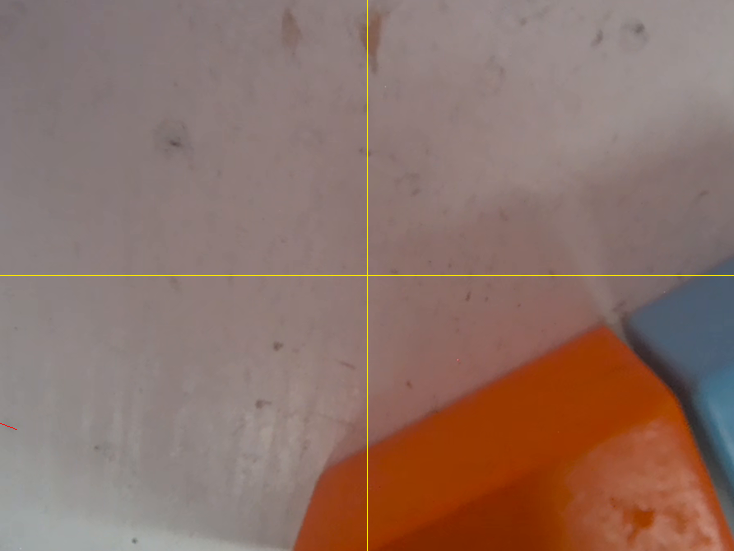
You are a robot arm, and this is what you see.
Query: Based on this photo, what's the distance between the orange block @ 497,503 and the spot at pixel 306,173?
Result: Around 2.2 inches.
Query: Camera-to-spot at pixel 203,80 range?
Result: Around 3.7 inches.
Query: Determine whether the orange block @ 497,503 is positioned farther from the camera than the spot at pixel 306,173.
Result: No.
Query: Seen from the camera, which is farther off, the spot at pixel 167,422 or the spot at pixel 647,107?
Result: The spot at pixel 167,422.
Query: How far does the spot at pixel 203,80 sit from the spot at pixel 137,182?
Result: Around 0.8 inches.
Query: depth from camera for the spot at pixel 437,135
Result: Around 3.5 inches.
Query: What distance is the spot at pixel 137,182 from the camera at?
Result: Around 3.9 inches.
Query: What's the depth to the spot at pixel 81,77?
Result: Around 3.8 inches.
